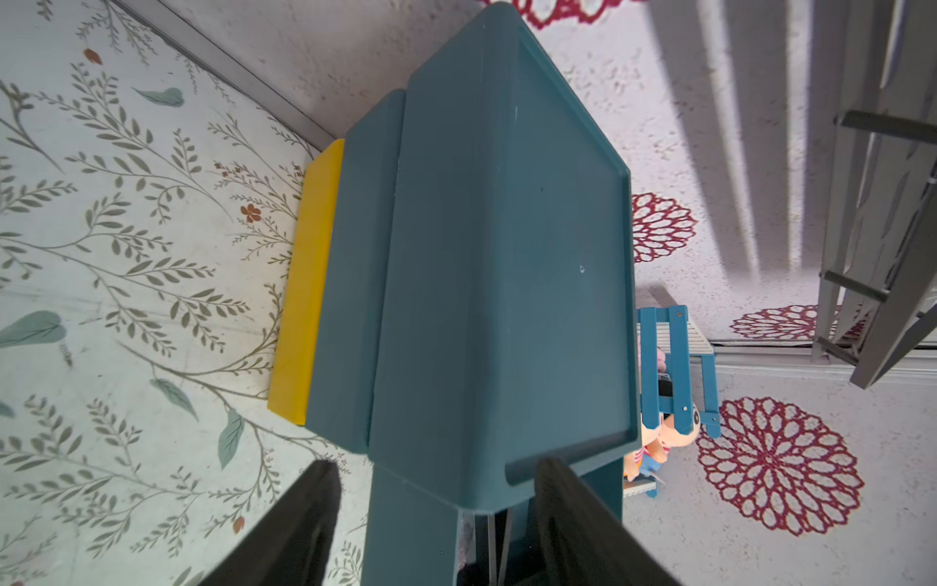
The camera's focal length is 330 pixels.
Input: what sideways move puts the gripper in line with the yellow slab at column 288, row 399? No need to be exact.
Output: Left 11 centimeters.
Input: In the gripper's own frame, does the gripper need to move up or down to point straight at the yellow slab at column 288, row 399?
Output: Down.
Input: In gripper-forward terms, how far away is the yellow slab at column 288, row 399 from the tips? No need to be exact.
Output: 11 centimeters.
